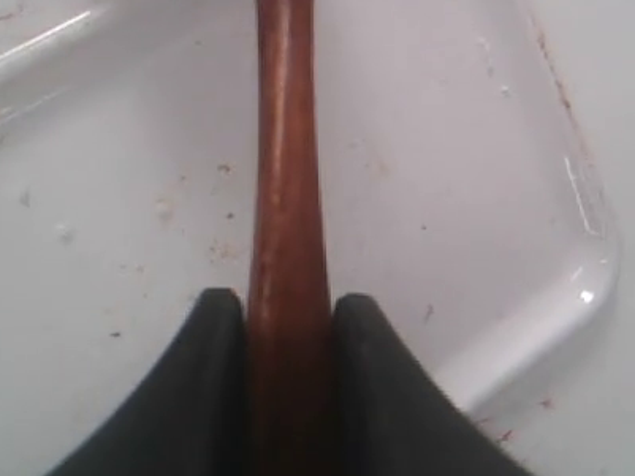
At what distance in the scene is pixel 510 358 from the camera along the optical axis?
323 mm

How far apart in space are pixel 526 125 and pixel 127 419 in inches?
10.18

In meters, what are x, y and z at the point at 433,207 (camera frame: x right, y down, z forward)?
(0.044, -0.012, 0.300)

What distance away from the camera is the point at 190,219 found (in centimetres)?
26.3

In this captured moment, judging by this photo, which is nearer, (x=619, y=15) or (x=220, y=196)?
(x=220, y=196)

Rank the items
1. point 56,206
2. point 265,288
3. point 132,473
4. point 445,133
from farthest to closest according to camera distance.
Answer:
point 445,133, point 56,206, point 265,288, point 132,473

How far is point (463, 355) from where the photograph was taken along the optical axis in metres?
0.314

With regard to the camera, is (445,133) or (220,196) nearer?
(220,196)

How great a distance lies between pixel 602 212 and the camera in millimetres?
332

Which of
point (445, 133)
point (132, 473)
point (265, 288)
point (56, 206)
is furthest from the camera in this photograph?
point (445, 133)

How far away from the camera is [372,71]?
11.13 inches

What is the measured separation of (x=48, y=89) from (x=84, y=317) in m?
0.074

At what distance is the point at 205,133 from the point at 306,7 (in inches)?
5.99

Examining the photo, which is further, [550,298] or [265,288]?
[550,298]

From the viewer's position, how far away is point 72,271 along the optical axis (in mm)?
250

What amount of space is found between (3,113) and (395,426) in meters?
0.192

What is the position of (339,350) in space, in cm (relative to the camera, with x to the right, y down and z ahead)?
(0.3, 1.5, 10.6)

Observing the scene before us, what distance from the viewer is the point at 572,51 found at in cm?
31.8

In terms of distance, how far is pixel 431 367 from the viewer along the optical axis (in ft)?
1.017

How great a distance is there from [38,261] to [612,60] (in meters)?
0.240

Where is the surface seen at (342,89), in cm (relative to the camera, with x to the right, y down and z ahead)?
(0.9, -5.4, 27.9)

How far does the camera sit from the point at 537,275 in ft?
1.064

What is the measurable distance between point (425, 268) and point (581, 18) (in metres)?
0.122
